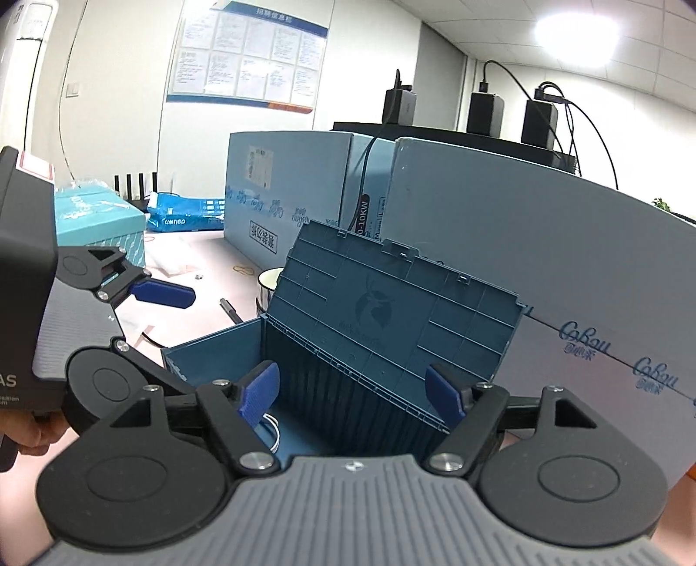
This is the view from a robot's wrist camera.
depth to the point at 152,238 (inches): 27.8
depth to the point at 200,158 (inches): 73.1
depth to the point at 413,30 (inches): 99.3
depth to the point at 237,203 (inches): 27.7
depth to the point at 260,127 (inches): 80.9
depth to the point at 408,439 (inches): 8.5
